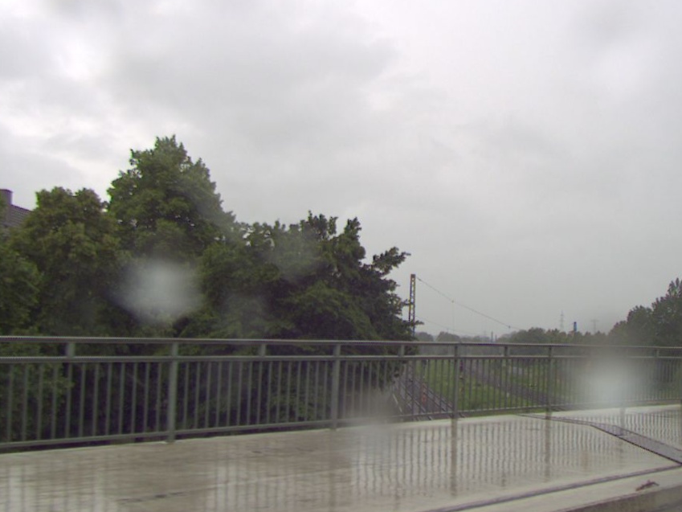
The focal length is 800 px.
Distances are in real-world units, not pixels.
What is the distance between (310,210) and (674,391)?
2390cm

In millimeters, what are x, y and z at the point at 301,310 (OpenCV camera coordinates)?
(-1653, 2276, 34214)

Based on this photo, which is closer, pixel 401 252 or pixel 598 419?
pixel 598 419

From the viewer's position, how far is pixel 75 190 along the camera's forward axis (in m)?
39.4

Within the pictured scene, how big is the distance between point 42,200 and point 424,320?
63.4 feet

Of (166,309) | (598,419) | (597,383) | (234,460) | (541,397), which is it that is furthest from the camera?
(166,309)

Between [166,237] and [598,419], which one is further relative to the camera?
[166,237]

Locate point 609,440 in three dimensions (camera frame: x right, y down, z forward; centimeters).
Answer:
(343, 226, 993)

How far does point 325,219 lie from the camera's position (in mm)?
38458

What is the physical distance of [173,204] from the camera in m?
48.0

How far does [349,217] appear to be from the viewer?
37667mm

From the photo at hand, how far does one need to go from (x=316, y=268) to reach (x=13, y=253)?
46.3 ft

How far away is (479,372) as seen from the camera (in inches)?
490

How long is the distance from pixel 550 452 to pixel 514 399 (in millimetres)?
4201

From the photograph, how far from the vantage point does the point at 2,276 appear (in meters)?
30.9

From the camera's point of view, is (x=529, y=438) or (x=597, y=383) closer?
(x=529, y=438)

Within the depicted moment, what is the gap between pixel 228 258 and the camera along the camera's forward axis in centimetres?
3492

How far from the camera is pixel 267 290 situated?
36336 mm

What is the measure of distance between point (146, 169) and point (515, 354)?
3958 cm

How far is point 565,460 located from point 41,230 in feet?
116

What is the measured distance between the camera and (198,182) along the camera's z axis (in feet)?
160

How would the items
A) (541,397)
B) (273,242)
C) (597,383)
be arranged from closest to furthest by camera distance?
(541,397)
(597,383)
(273,242)

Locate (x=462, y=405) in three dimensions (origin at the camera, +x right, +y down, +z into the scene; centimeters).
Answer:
(188, 223, 1215)
